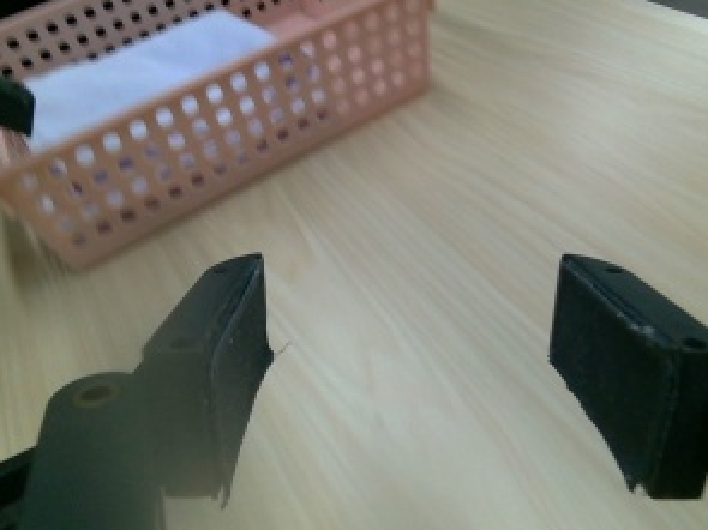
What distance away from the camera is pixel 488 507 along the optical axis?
0.195m

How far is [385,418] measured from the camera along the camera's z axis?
225 mm

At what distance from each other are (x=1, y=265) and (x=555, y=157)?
354 millimetres

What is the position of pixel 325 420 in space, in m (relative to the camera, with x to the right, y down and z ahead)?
(-0.012, 0.068, 0.229)

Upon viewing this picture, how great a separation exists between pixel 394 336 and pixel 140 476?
7.95 inches

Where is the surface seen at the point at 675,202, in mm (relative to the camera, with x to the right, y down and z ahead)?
(171, -33, 271)

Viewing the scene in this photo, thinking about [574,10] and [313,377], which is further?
[574,10]

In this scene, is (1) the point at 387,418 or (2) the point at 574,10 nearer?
(1) the point at 387,418

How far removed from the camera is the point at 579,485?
194mm

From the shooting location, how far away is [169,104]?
0.281 meters

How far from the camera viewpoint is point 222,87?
0.953 feet

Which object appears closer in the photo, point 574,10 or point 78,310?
point 78,310

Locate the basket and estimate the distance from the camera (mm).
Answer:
[253, 116], 314 mm

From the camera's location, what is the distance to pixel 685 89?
1.078 ft

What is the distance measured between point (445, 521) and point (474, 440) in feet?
0.110

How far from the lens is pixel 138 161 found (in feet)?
0.956

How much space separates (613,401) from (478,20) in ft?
1.383

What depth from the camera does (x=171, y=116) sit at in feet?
0.992
